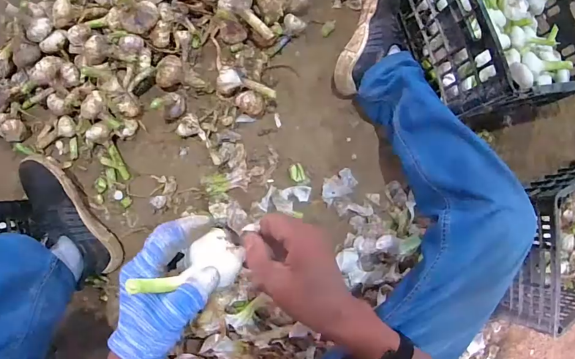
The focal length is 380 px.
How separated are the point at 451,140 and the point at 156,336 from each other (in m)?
0.451

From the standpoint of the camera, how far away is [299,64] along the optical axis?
2.377 ft

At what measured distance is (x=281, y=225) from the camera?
0.339 m

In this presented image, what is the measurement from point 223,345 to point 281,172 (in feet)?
1.116

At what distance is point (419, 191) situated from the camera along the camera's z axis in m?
0.543

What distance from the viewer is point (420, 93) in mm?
567

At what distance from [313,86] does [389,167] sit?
8.63 inches

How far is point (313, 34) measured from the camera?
0.738 meters

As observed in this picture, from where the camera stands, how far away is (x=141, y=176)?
653 millimetres

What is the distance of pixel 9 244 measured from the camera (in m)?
0.443

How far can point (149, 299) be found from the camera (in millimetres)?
294

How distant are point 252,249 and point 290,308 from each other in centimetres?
6.6

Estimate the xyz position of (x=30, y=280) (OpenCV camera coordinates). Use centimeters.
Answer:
(-34.9, 15.4, 42.4)

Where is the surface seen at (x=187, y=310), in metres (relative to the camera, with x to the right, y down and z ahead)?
(-0.078, 0.110, 0.290)

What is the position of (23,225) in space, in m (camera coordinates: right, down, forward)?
(-0.476, 0.096, 0.566)

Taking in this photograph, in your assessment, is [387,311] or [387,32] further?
[387,32]

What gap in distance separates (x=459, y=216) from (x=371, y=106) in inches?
10.91

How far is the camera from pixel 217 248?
0.334 meters

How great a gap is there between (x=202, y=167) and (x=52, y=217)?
28.7 centimetres
